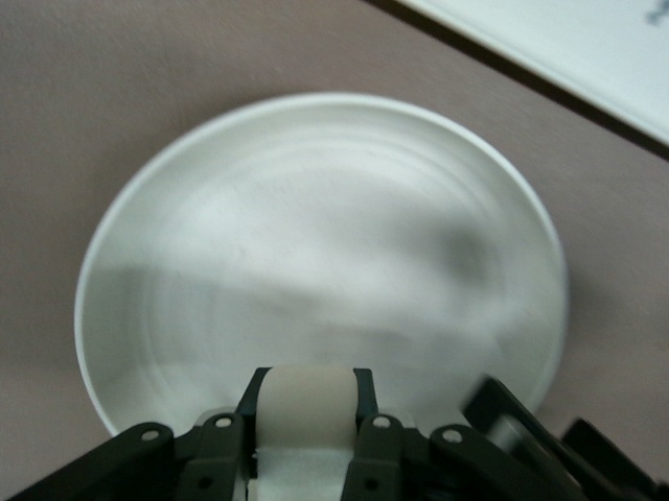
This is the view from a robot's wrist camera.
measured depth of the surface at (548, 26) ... 146 mm
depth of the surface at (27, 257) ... 160 mm
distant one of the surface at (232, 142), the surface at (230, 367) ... the surface at (230, 367)
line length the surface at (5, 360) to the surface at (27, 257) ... 51 mm
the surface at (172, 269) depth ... 156 mm
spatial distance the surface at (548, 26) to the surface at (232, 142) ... 122 mm
